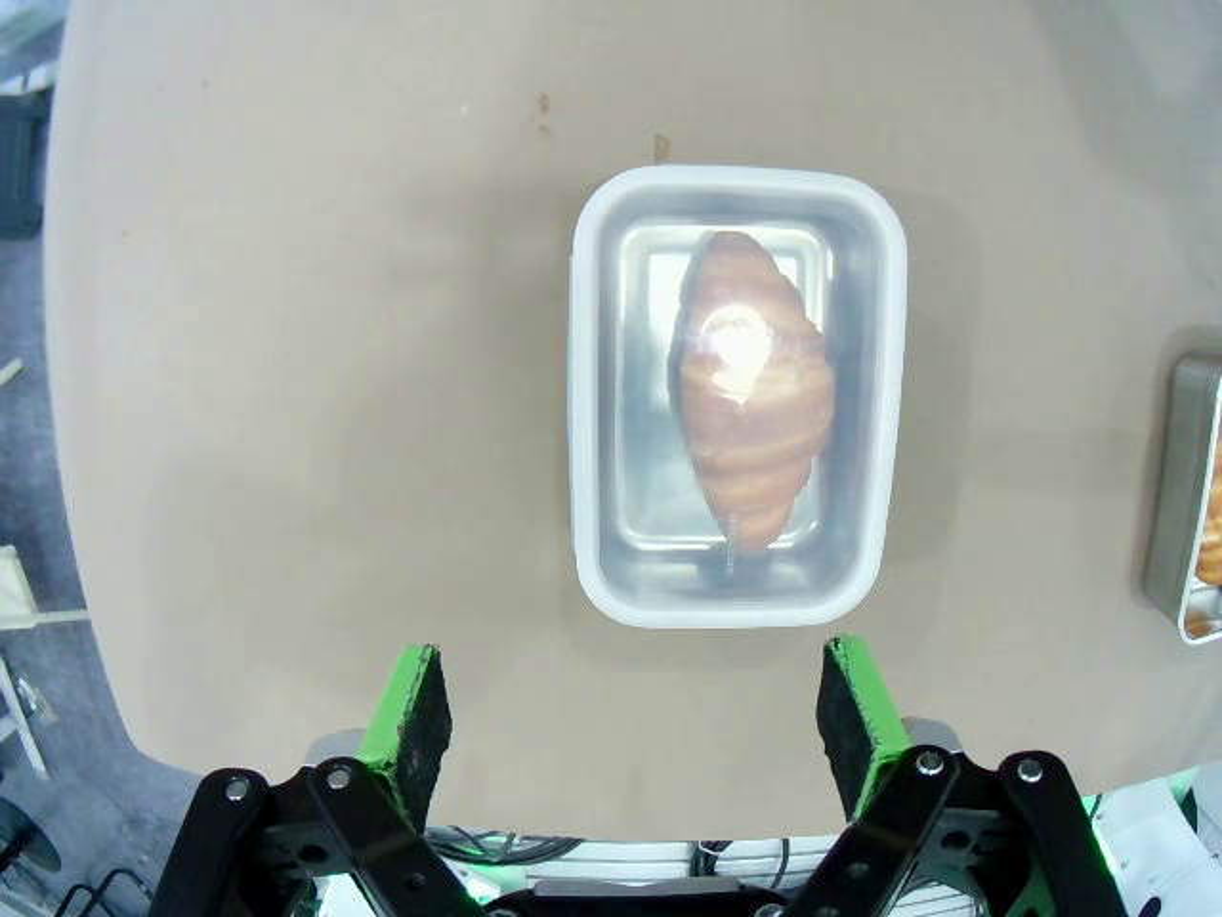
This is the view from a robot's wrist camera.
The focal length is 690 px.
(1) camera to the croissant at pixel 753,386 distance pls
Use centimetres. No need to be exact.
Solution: approximately 28 cm
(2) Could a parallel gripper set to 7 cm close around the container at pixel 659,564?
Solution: no
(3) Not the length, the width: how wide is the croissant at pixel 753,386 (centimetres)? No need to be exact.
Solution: approximately 7 cm
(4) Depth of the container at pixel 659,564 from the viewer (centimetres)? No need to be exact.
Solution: approximately 35 cm
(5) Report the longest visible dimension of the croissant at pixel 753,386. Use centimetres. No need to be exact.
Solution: approximately 13 cm
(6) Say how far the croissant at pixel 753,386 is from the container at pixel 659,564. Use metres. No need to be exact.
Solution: approximately 0.11 m
